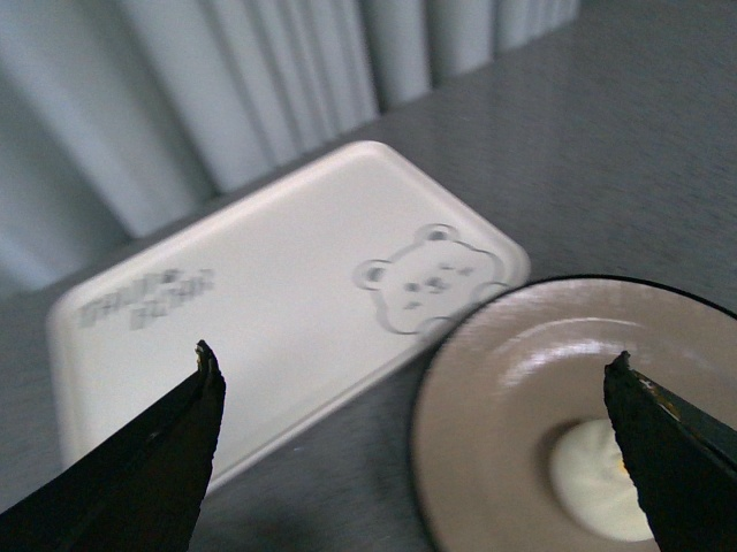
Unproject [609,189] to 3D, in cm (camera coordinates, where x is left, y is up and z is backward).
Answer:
(-21.7, 8.4, -40.9)

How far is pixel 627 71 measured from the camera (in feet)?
1.70

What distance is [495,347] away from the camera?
28.8 centimetres

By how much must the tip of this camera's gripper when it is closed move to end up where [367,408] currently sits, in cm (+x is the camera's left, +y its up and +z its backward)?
(0.9, -6.6, -21.6)

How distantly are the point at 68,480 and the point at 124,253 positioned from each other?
0.47m

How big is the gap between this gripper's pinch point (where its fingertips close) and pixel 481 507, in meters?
0.18

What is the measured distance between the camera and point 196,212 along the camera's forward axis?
502mm

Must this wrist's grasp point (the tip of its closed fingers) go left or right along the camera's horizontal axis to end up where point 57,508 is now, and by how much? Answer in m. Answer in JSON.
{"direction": "left", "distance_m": 0.050}

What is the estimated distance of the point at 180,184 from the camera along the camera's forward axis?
19.68 inches

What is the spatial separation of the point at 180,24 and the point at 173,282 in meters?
0.23

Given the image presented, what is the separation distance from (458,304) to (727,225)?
224mm

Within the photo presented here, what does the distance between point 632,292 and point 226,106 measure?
1.309ft

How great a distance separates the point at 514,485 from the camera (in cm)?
25.4

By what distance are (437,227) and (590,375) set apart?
18.7 cm

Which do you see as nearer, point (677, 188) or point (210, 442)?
point (210, 442)

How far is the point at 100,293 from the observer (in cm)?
44.8

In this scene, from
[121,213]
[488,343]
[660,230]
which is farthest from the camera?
[121,213]

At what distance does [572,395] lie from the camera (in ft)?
0.91

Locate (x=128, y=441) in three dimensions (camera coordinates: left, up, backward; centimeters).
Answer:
(3.8, -2.5, -7.3)

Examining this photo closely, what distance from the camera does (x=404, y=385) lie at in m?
0.32

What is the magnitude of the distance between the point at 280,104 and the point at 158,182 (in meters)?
0.15

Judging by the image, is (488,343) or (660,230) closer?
(488,343)

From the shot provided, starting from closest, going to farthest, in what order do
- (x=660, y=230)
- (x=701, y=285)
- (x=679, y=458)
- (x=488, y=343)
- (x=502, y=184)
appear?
(x=679, y=458), (x=488, y=343), (x=701, y=285), (x=660, y=230), (x=502, y=184)

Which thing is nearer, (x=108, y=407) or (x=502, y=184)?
(x=108, y=407)

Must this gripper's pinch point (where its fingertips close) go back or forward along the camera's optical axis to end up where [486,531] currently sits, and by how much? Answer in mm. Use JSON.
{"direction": "forward", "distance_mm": 136}

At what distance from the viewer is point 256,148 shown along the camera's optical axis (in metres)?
0.51

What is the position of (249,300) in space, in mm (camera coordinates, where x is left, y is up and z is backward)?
(105, -16, -407)
